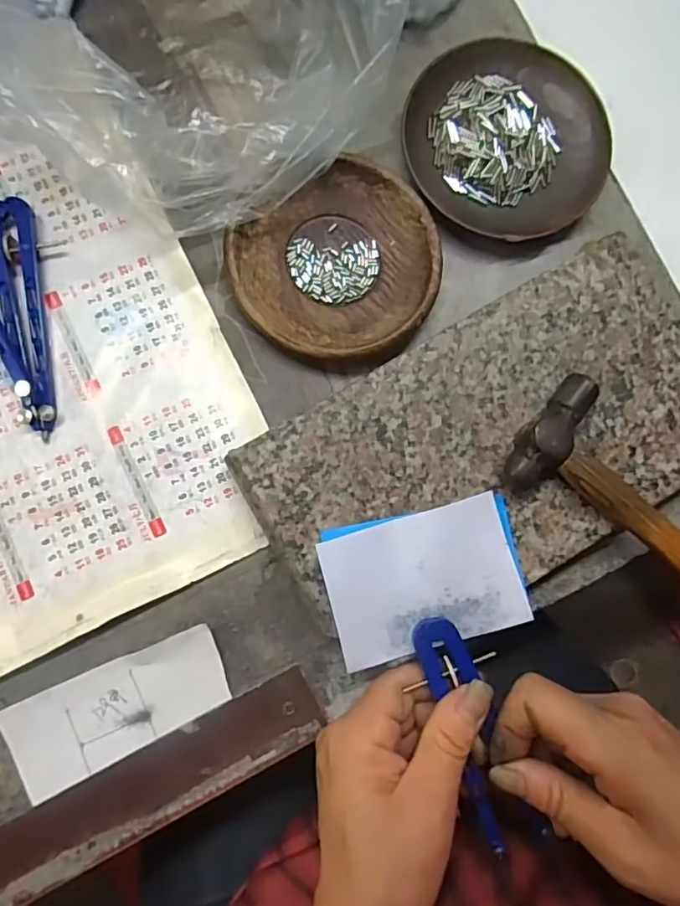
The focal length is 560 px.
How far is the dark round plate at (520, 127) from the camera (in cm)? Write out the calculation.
Endpoints: (401, 139), (611, 139)
True span ~ 12.0 cm
Span in pixels = 611 - 401 = 210 px
Depth = focal length * true span / span in pixels = 560 * 12.0 / 210 = 32.0 cm
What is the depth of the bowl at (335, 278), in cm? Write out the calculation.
Endpoints: (250, 323), (427, 206)
True span ~ 11.6 cm
Span in pixels = sqrt((427 - 250)**2 + (323 - 206)**2) = 212 px
Depth = focal length * true span / span in pixels = 560 * 11.6 / 212 = 30.6 cm
